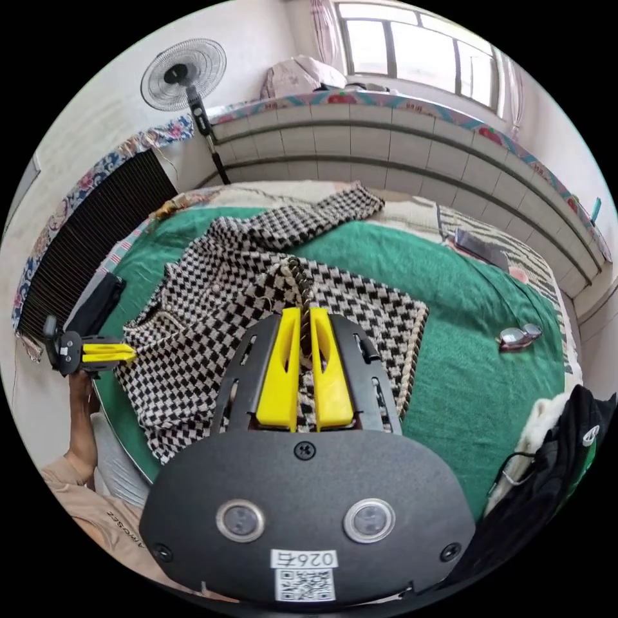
Prompt: depth of the spot at pixel (198, 197)
(in cm) A rough figure will do. Number only.
Response: 65

Prompt: Who is nearer to the camera, the spot at pixel (414, 270) or the spot at pixel (271, 159)?
Response: spot at pixel (414, 270)

Prompt: Depth to the spot at pixel (384, 185), please. (in cm) A rough figure will do. Number only.
Response: 92

Prompt: Camera-to-spot at pixel (270, 166) range? (in cm) A rough figure will do. Number only.
Response: 104

Prompt: Is the spot at pixel (283, 240) less than 50 centimetres from the camera? Return a boolean.
Response: true

Prompt: What's the camera depth reading for the spot at pixel (410, 377)? (in cm) A rough figure will do. Number only.
Response: 23

Prompt: Distance between the spot at pixel (198, 197) and the spot at pixel (414, 270) please
(in cm) A rough figure will do. Number only.
Response: 93

Prompt: Let me check the distance from the spot at pixel (283, 240) to the spot at pixel (384, 185). (in cm) A rough figure will do. Number only.
Response: 100

